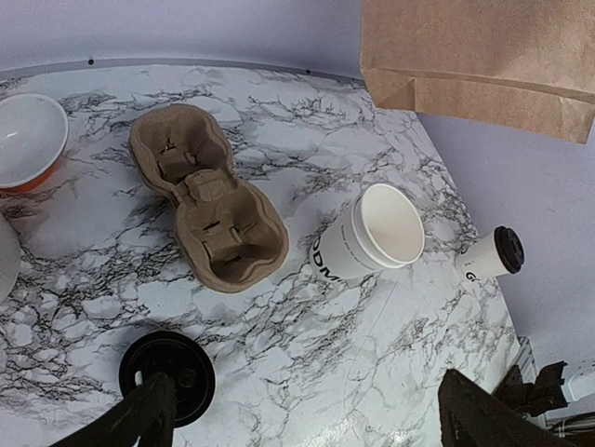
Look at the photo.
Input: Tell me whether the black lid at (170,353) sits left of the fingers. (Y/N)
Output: Y
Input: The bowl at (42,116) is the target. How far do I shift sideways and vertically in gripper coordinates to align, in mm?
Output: Left by 276 mm, up by 96 mm
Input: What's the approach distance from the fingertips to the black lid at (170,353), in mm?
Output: About 128 mm
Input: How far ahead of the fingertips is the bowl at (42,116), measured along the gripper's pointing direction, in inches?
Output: About 7.9 in
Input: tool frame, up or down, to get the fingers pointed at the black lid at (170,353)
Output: Down
